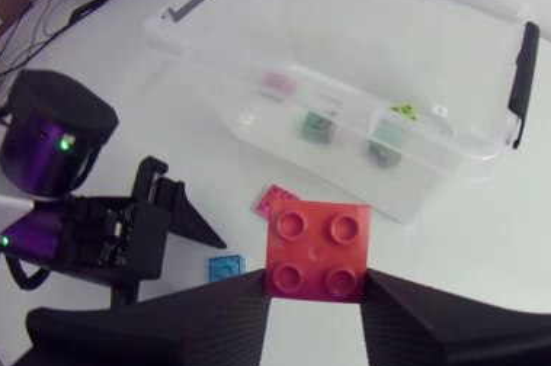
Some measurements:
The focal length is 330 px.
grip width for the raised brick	30 millimetres.
